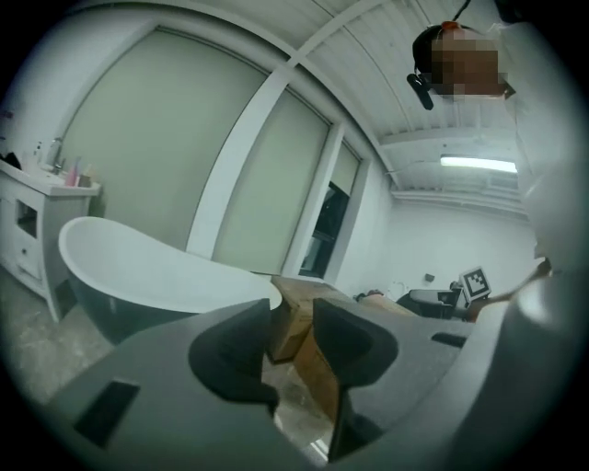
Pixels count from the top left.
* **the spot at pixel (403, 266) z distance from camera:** 241.0 cm.
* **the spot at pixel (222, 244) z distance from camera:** 112.9 cm.
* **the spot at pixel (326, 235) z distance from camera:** 208.0 cm.
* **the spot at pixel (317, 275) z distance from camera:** 219.7 cm.
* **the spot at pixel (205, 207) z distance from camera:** 91.2 cm.
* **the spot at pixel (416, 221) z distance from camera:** 239.3 cm.
